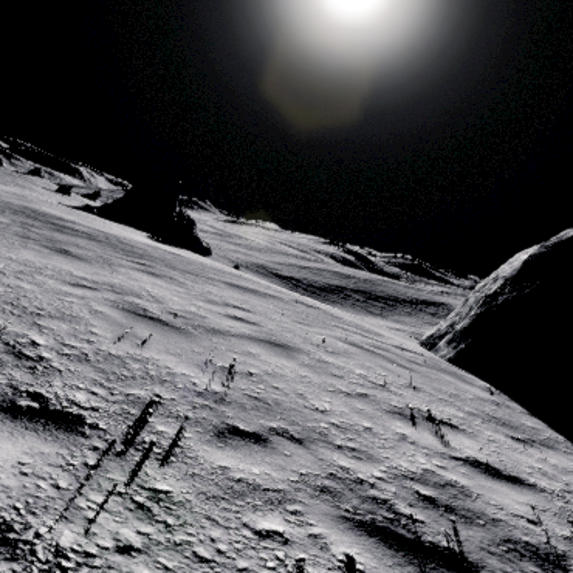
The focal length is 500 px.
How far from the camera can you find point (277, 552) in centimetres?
228

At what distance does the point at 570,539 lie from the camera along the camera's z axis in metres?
3.59

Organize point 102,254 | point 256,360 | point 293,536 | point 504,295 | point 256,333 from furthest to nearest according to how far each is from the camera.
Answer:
point 504,295, point 102,254, point 256,333, point 256,360, point 293,536

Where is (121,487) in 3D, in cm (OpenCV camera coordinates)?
(-82, 99, 234)

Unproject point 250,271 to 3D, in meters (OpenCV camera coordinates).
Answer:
(-5.03, -1.76, 63.81)

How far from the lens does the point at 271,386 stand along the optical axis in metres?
4.78

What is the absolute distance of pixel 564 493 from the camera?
451 cm

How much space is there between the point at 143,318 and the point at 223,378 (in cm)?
173

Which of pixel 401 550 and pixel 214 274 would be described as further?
pixel 214 274

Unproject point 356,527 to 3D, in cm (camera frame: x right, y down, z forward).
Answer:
(37, 133, 277)

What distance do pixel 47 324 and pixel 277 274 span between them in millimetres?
64012

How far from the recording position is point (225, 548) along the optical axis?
85.0 inches

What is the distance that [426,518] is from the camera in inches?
126

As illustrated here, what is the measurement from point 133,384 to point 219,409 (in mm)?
690

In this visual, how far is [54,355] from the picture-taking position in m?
3.79

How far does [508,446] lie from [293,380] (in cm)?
240

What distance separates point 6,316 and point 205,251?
5901cm

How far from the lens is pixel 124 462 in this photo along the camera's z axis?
8.47 ft

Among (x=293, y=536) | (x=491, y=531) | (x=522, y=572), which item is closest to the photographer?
(x=293, y=536)

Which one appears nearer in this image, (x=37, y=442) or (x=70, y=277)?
(x=37, y=442)

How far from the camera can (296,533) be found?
2.49m

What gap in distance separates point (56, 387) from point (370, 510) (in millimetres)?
2182

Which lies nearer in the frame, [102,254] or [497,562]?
[497,562]
